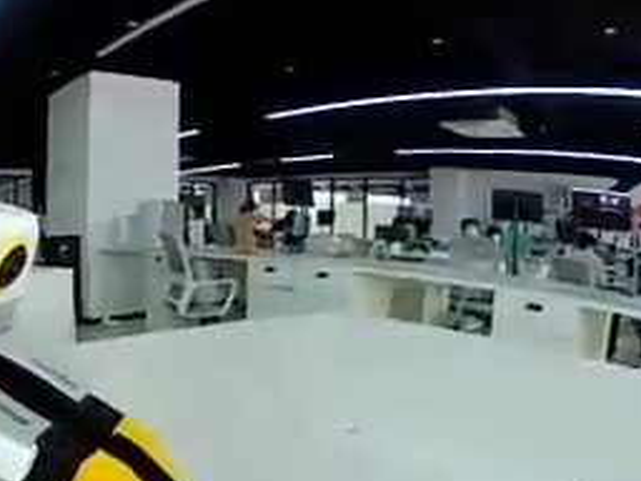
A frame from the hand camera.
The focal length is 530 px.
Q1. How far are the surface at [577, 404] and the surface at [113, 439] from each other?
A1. It's about 51 cm.

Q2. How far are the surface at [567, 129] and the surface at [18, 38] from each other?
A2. It's about 527 cm.

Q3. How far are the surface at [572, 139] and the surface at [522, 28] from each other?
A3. It's about 184 cm.

